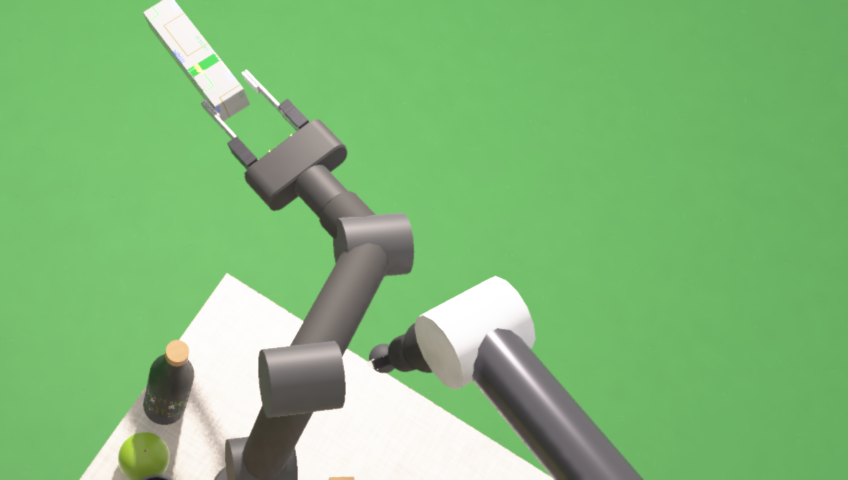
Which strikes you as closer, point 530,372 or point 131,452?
point 530,372

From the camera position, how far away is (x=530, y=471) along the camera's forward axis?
7.018ft

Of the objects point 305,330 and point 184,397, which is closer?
point 305,330

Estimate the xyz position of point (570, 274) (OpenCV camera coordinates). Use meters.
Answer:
(0.339, 0.080, 3.323)

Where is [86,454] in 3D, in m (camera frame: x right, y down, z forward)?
(-0.680, 0.432, 2.895)

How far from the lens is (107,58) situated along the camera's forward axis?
10.717ft

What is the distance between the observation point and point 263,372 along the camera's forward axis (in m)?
1.542

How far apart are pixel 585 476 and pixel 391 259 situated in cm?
36.1

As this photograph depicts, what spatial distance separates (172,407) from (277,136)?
1.403m

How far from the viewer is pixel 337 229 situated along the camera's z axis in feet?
5.640

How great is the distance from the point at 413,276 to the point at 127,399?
0.690 m

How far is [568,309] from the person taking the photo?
3285 mm

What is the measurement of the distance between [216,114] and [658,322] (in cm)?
172.9

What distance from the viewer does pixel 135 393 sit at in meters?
2.969

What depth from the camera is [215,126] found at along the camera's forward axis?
3261 millimetres

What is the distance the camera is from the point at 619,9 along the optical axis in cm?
366.7

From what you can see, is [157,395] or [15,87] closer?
[157,395]

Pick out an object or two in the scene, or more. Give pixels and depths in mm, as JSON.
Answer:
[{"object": "bottle", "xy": [169, 384], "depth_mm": 1898}]
